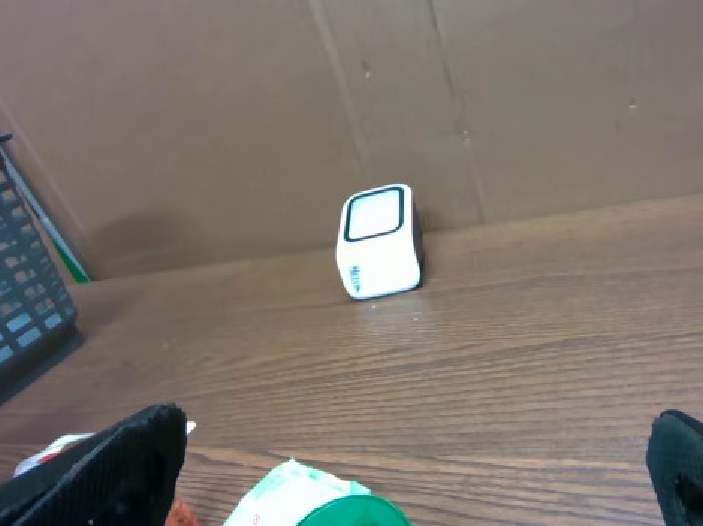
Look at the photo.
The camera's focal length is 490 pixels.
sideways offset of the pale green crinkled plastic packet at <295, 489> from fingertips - left 76mm
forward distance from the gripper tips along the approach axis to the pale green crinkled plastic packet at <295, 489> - 135mm
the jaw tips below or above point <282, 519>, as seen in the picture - above
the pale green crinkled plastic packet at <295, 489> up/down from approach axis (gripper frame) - down 180mm
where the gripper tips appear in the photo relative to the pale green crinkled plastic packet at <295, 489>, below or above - above
